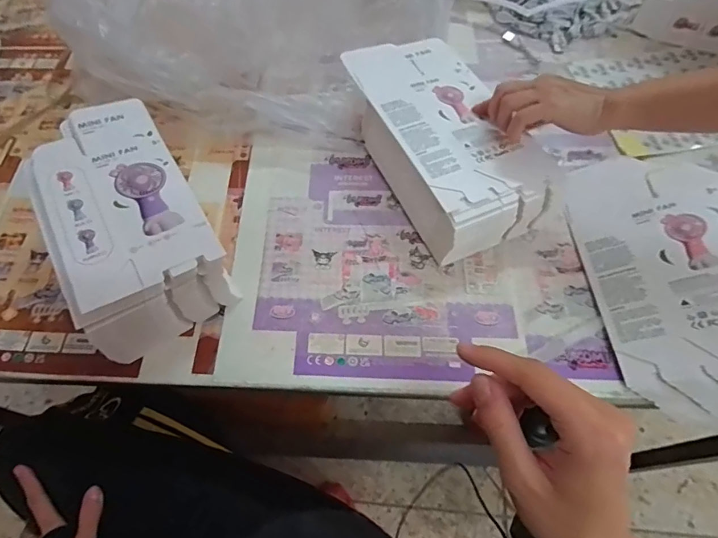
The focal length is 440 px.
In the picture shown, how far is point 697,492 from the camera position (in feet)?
3.422

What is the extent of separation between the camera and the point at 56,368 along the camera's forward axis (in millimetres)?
419

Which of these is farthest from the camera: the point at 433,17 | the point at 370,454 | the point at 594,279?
the point at 370,454

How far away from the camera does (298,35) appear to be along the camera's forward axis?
580 millimetres

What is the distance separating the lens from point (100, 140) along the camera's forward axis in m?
0.459

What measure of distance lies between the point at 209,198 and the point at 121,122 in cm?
12.4

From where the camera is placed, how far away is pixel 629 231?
1.599 feet

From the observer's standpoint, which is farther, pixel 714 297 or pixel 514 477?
pixel 714 297

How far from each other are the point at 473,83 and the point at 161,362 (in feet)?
1.539

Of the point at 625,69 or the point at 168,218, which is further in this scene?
the point at 625,69

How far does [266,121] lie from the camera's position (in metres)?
0.569

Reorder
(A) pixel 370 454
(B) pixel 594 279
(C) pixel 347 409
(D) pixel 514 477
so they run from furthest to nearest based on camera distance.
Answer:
(C) pixel 347 409, (A) pixel 370 454, (B) pixel 594 279, (D) pixel 514 477

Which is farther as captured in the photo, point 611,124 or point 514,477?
point 611,124

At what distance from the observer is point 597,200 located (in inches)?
20.36

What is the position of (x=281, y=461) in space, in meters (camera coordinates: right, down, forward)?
(-0.181, 0.442, 0.983)

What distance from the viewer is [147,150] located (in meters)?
0.465

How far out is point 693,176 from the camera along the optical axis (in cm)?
49.5

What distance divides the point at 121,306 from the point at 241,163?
10.27 inches

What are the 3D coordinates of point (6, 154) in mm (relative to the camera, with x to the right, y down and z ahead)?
(-465, -150, 549)

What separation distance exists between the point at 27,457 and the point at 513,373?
51.5 centimetres

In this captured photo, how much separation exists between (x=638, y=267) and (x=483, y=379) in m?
0.294

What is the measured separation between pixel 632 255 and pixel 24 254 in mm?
655

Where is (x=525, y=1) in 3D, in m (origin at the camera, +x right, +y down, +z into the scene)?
(0.235, -0.386, 0.687)
